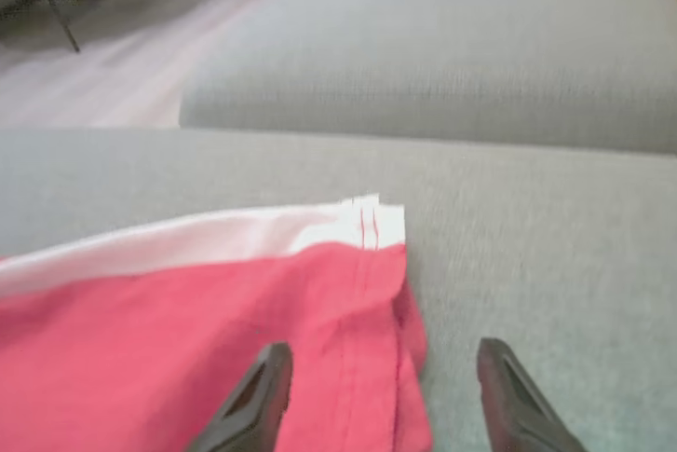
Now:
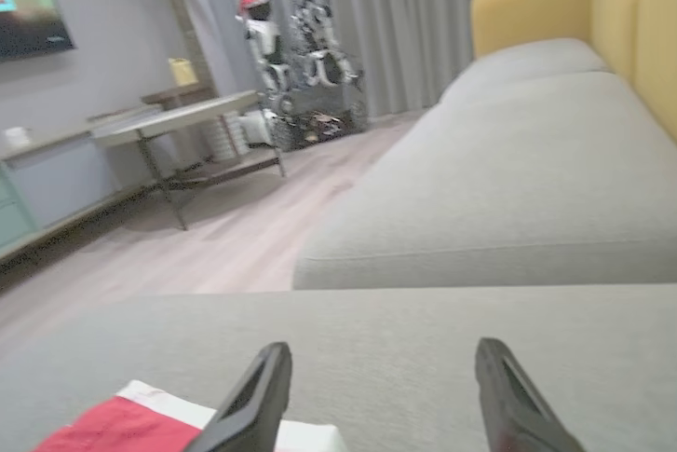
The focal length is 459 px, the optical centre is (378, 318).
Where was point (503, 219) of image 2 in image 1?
[453, 52]
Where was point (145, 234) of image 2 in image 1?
[27, 54]
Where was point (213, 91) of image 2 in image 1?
out of view
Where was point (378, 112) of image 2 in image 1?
out of view
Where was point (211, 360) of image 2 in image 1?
[15, 220]
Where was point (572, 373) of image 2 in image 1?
[515, 271]
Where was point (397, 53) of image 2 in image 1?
out of view
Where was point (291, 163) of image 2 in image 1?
out of view
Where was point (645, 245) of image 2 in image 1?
[622, 104]
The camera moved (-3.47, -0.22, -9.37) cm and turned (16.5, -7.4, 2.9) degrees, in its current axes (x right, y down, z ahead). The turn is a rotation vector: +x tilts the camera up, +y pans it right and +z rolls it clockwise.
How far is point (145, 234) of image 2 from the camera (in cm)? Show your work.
Same point in image 1: (27, 54)
Lens distortion: too large to triangulate
Depth ≈ 222.0 cm
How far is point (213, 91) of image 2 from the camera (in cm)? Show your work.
Same point in image 1: out of view, so can't triangulate
Depth ≈ 311.3 cm
